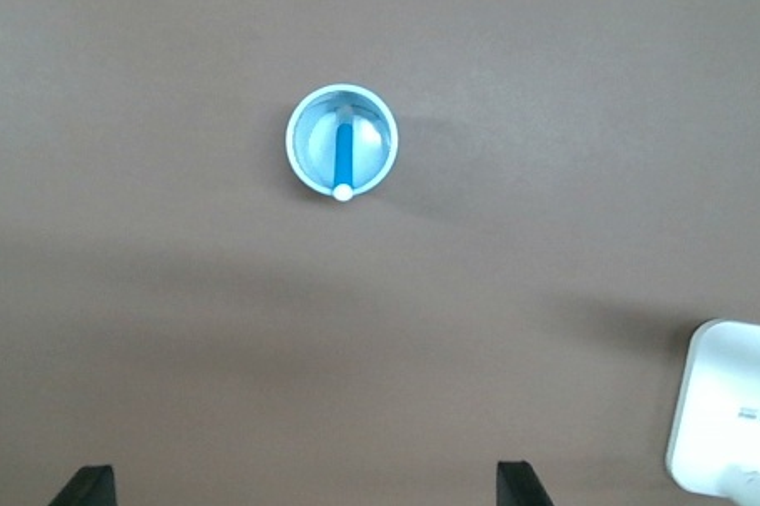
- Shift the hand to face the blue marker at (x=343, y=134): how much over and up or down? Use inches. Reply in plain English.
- The horizontal and vertical correction to target the blue marker at (x=343, y=134) is 0.4 inches right and 4.1 inches up.
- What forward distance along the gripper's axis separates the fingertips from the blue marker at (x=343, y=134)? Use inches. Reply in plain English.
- The blue marker at (x=343, y=134) lies ahead of the gripper tips, along the gripper axis, by 15.4 inches.
